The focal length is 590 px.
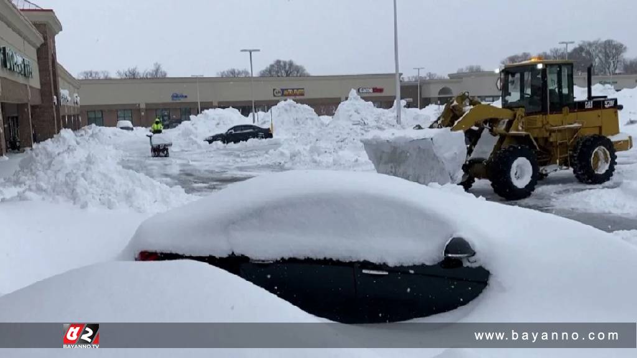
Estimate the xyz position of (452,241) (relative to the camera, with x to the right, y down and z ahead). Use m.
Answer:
(0.96, 0.45, 4.20)

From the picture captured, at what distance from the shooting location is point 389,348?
12.6 ft

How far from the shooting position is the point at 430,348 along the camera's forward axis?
12.7ft

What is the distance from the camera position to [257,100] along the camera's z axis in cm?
7394

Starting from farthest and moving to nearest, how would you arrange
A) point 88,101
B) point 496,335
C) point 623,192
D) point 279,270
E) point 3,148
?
point 88,101 > point 3,148 > point 623,192 > point 279,270 > point 496,335

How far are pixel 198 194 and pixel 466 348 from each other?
466 inches

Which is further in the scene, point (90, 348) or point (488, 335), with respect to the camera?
point (488, 335)

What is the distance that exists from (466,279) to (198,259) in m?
2.10

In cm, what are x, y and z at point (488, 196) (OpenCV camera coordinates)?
(380, 40, 1305)

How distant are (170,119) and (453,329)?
71745mm

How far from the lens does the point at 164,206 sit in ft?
35.5

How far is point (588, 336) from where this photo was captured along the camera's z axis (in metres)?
3.72

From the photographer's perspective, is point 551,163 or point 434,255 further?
point 551,163

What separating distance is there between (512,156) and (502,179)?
0.51m

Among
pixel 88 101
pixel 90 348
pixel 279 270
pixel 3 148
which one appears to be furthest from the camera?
pixel 88 101

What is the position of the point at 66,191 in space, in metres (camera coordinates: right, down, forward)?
(-4.47, 0.22, 10.39)

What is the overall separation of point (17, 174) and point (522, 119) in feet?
39.8

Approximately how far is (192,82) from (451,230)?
70.9 meters

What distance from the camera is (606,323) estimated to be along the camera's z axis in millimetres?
3814

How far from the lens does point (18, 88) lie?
26.9 meters

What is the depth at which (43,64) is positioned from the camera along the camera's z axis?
124 feet

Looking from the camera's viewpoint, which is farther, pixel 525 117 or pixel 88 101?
pixel 88 101

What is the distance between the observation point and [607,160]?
13812 millimetres
